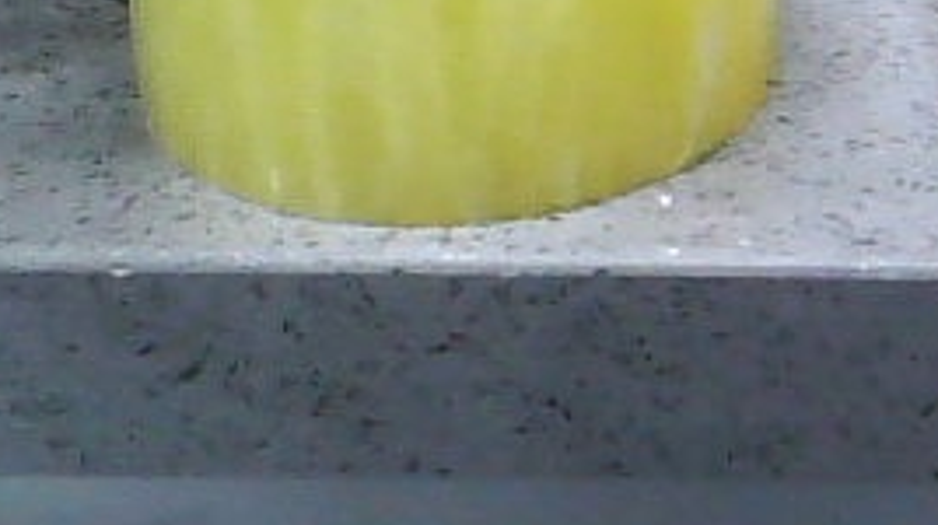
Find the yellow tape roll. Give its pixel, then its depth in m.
(309, 36), 0.248 m
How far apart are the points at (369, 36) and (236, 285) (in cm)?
4.2
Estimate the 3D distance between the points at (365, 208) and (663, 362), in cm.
5.0
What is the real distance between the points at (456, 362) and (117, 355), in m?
0.051
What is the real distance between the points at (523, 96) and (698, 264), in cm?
3.6
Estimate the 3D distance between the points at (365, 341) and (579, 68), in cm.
5.1
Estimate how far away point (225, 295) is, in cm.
25.3
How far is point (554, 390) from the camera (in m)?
0.260
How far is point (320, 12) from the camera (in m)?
0.246
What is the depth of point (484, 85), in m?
0.251
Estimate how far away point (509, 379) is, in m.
0.259
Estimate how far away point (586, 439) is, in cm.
26.2
